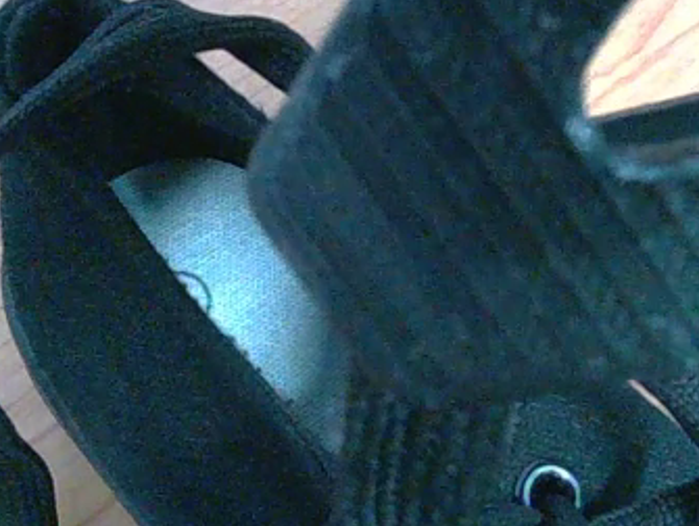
I'm wondering how far the surface at (458, 207) is from the surface at (126, 82). around 0.105 m
Is the surface at (245, 326) nearer the camera than the surface at (126, 82) is? True or false? false
If you measured from the camera, would the surface at (132, 117) or the surface at (458, 207) be closer? the surface at (458, 207)
Find the distance between the surface at (28, 266) and the camera. around 0.131 m
How far away does the surface at (205, 113) sit from the point where this was shot? around 0.146 m
Find the distance between the surface at (303, 1) and the camera. around 0.209 m
